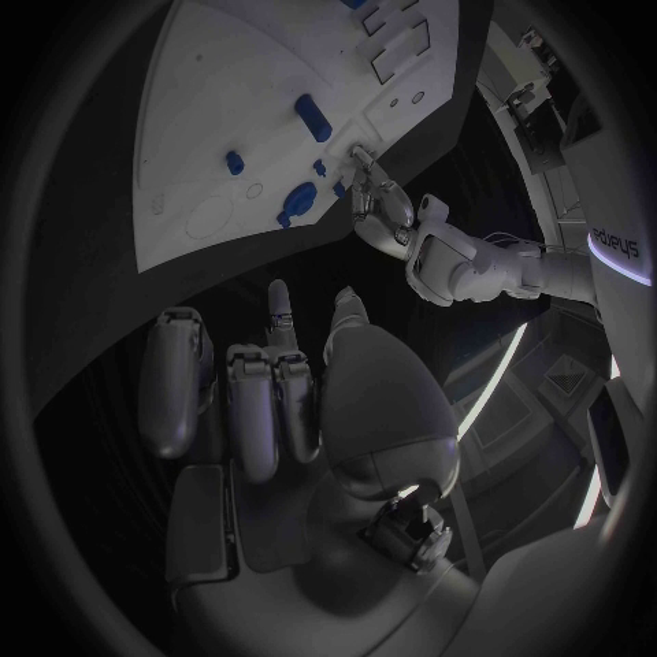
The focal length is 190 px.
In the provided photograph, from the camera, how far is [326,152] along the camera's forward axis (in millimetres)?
213

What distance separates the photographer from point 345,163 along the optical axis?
0.826ft

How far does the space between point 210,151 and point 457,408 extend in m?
2.557

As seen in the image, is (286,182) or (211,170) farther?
(286,182)

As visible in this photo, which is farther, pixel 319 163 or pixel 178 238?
pixel 319 163

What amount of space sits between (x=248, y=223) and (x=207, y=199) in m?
0.100

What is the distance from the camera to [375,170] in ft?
0.745

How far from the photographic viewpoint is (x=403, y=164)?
0.403m

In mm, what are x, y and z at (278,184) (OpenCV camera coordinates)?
(-62, -158, 217)

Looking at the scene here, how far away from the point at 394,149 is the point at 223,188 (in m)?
0.349

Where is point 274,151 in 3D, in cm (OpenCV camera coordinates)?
(-5.0, -14.3, 14.8)

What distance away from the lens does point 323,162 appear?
0.764 ft

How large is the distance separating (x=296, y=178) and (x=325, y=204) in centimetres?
16.1

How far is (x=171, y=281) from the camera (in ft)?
0.726

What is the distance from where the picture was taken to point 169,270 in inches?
7.77

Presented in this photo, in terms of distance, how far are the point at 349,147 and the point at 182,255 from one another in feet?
0.870

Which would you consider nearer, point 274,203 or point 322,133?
point 322,133

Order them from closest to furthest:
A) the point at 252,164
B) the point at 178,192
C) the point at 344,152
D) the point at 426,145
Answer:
the point at 178,192 < the point at 252,164 < the point at 344,152 < the point at 426,145

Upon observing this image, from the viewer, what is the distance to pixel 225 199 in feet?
0.571

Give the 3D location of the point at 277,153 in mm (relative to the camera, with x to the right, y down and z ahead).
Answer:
(-49, -145, 154)

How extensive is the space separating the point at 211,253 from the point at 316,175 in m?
0.194

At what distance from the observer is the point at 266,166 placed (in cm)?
16.1

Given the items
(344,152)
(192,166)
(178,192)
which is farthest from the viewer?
(344,152)
